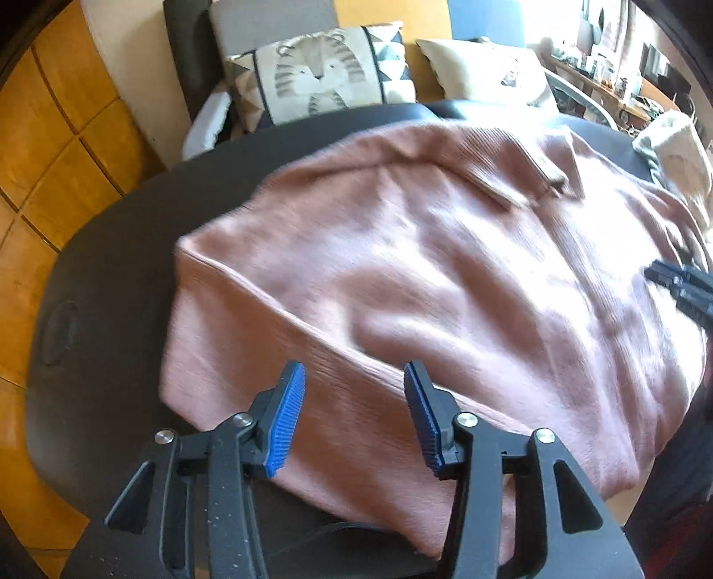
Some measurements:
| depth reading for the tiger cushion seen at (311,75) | 0.557 metres |
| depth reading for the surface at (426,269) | 0.201 metres |
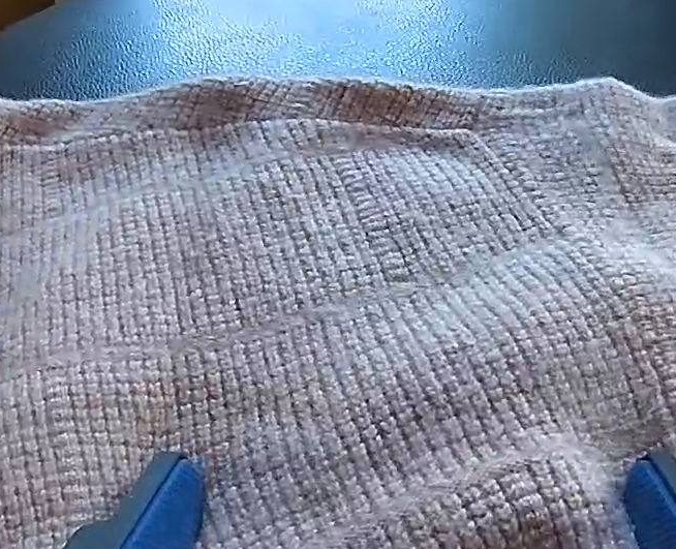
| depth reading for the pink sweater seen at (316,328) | 0.136 metres |
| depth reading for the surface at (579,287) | 0.133 metres |
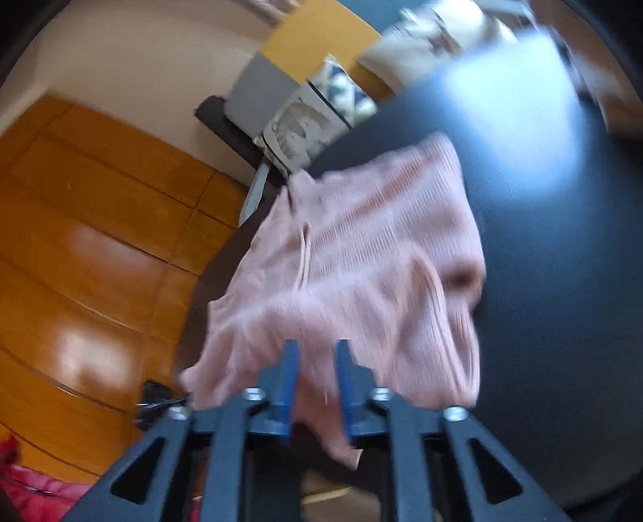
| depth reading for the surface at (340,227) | 0.258 metres |
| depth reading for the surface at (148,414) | 0.363 metres |
